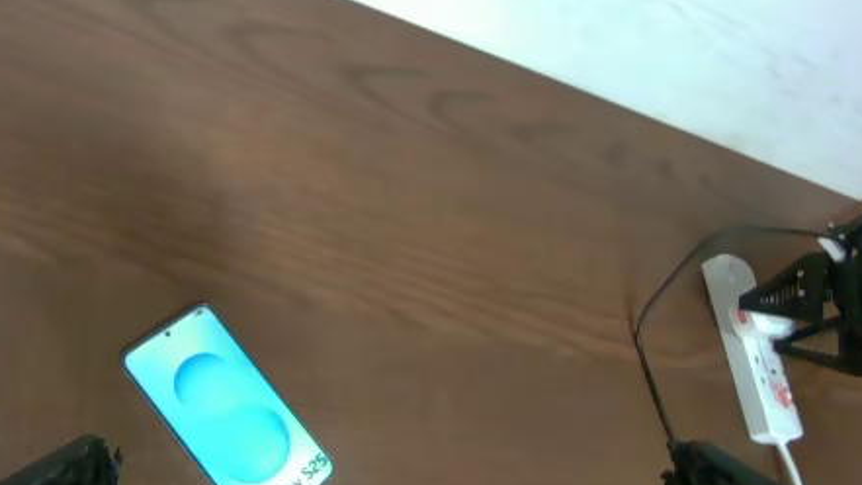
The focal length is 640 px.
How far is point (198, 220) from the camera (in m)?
0.468
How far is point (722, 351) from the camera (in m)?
0.682
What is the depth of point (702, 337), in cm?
67.6
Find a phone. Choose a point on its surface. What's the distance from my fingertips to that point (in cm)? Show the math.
Where the fingertips would meet: at (383, 476), depth ≈ 9.5 cm
Phone: at (264, 464), depth ≈ 40.5 cm
Ahead = object depth - fingertip depth = 40.5 - 9.5 = 31.0 cm
Right of the fingertips ≈ -7.9 cm
Down from the fingertips ≈ 10.2 cm
Straight-line distance = √(ahead² + right² + down²) = √(31.0² + (-7.9)² + 10.2²) = 33.6 cm
